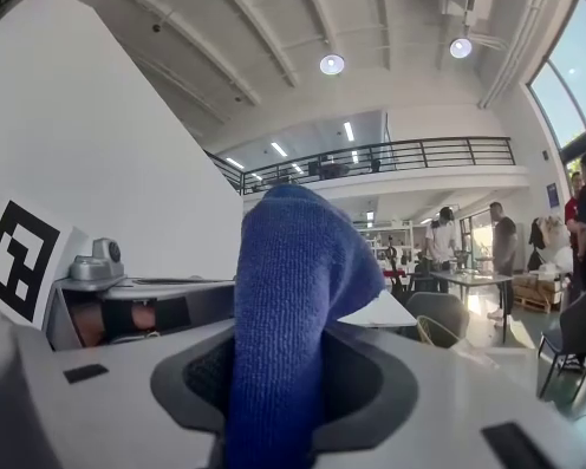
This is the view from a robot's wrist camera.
range to the point at (161, 86) (centimetres):
382
depth of the point at (180, 245) (centimetres):
188
farther from camera (the point at (137, 177) vs the point at (424, 129)):
point at (424, 129)
Distance (the point at (167, 144), the point at (137, 177)) (centimetres):
59
